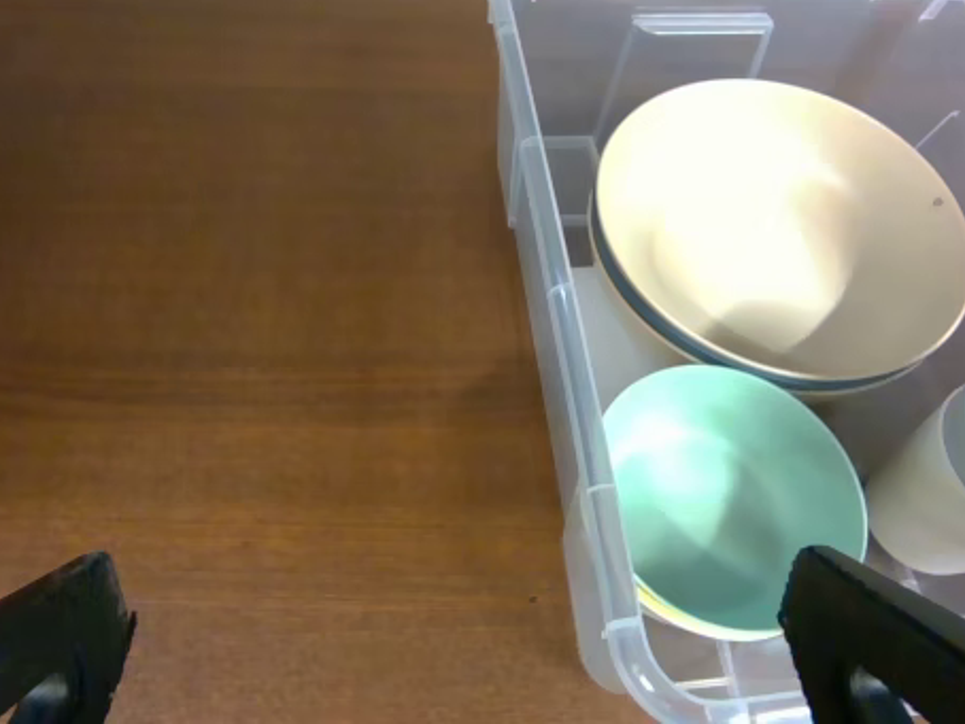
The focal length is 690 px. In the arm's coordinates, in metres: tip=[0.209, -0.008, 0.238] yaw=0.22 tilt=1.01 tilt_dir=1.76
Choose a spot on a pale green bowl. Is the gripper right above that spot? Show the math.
Pale green bowl: at (732, 470)
Where the gripper would land: (430, 711)
Error right in the image ≈ 0.149 m
Error up in the image ≈ 0.108 m
Image right, in the arm's axes = (cos(yaw), sin(yaw)) = (cos(0.22), sin(0.22)) = (0.976, 0.218)
Image up, in the arm's axes = (-sin(yaw), cos(yaw)) = (-0.218, 0.976)
Move = error right · image right + error up · image up = 0.149 · (0.976, 0.218) + 0.108 · (-0.218, 0.976) = (0.122, 0.138) m
Target = tip + move = (0.209, -0.008) + (0.122, 0.138) = (0.331, 0.130) m
Distance to move = √(0.122² + 0.138²) = 0.184 m
Lined up (within 0.02 m)? 0.184 ≥ 0.02, so no
